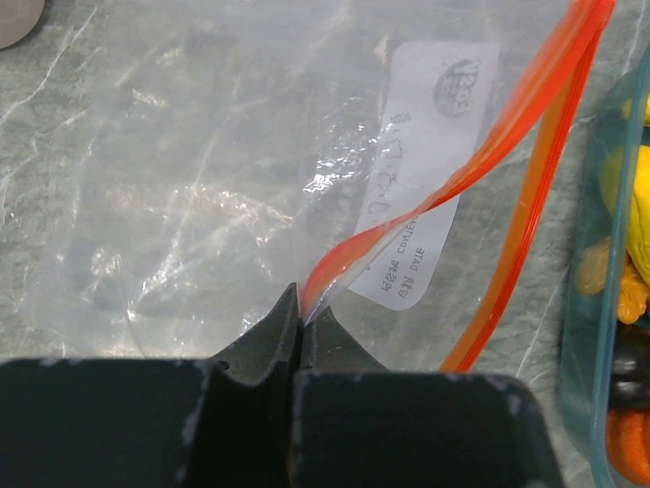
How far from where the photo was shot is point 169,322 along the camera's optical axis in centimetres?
28.5

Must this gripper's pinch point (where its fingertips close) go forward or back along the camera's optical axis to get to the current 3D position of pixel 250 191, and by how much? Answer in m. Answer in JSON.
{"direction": "forward", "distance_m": 0.142}

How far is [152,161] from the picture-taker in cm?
28.4

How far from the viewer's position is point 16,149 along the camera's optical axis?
0.275 meters

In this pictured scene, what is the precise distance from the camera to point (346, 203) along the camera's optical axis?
0.299m

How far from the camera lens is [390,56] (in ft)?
0.993

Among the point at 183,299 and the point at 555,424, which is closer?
the point at 183,299

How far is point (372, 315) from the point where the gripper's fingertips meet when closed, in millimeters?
161

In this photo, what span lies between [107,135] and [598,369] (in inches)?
14.20

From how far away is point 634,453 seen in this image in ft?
0.893

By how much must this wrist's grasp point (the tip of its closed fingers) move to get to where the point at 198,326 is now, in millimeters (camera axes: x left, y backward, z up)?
(85, -138, -40)

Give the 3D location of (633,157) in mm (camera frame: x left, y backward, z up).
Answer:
(-190, -242, 55)

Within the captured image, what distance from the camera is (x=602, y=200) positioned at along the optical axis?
10.93 inches

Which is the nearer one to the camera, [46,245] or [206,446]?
[206,446]

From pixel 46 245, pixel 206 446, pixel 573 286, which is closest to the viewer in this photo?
pixel 206 446

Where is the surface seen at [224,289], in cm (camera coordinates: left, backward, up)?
(7.2, -28.9, -3.1)

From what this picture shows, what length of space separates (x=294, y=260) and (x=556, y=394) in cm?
23.6

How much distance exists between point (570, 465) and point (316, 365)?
34.7 cm

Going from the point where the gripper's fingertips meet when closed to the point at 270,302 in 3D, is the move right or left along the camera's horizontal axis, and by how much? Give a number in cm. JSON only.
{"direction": "left", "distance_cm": 3.3}

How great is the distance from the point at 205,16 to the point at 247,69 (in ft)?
0.159

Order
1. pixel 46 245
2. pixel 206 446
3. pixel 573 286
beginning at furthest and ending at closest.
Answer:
pixel 573 286
pixel 46 245
pixel 206 446

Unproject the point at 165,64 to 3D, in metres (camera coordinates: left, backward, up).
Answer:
(0.115, -0.285, 0.132)

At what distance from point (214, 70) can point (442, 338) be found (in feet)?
0.862

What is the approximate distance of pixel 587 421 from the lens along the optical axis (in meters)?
0.265

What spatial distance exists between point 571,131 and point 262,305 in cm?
28.1

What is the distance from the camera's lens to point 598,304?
10.21 inches
